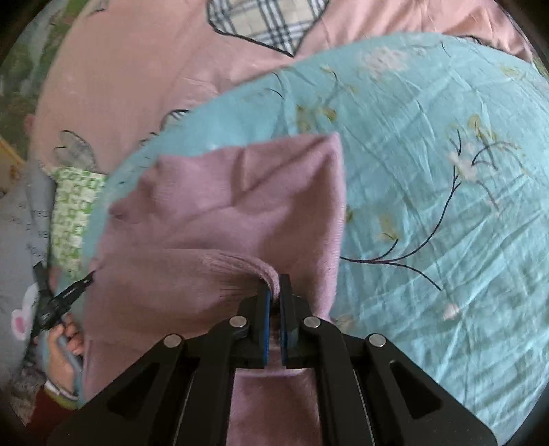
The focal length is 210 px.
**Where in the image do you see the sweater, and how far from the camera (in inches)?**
240,205, 7.5 inches

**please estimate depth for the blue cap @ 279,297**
This photo doesn't show any blue cap.

